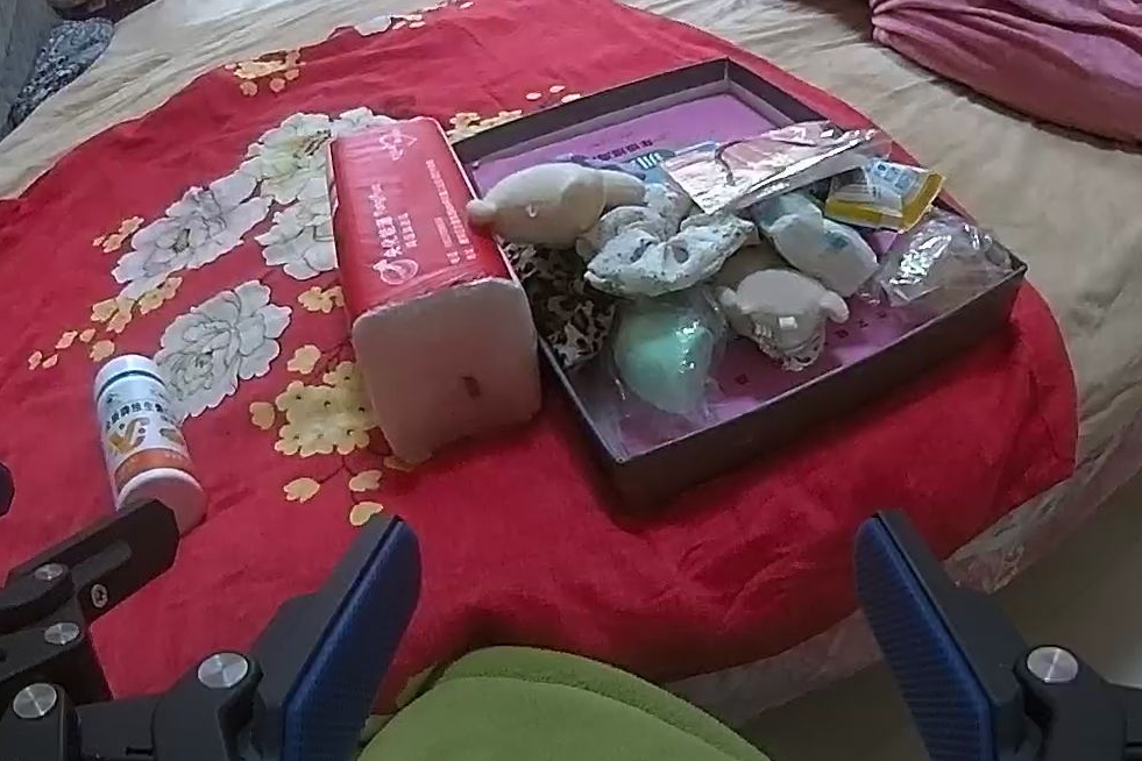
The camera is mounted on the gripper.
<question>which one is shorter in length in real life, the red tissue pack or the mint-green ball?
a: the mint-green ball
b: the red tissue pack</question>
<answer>a</answer>
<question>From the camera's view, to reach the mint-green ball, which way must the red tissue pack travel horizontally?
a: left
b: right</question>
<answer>b</answer>
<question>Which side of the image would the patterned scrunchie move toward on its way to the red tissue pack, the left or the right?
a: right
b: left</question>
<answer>b</answer>
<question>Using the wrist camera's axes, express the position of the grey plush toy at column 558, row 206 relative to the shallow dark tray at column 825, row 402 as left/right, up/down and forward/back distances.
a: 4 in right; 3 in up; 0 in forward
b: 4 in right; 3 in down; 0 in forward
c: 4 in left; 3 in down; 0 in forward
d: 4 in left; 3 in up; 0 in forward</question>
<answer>d</answer>
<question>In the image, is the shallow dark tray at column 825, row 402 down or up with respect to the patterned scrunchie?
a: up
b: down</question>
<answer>b</answer>
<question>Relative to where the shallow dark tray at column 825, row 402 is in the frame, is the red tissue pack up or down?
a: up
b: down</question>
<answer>a</answer>
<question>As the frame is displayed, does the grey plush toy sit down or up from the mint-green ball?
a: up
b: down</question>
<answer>a</answer>
